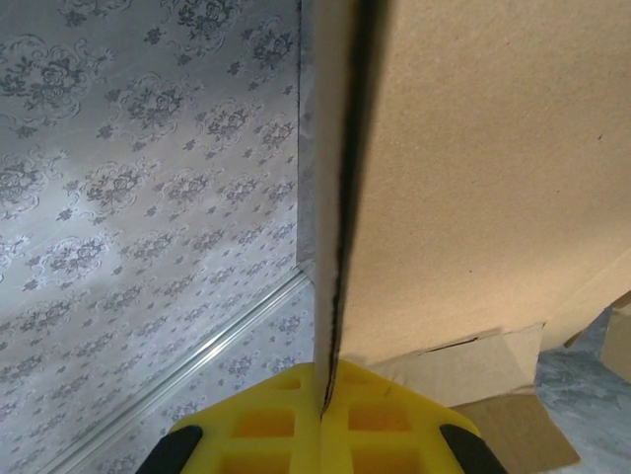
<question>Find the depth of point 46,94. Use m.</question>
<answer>Point 46,94 sits about 0.263 m away.</answer>
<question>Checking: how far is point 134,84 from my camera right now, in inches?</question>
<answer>About 11.9 in.</answer>
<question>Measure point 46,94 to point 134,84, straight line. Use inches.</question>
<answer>About 2.4 in apart.</answer>
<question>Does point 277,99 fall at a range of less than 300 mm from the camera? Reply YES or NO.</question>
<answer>NO</answer>
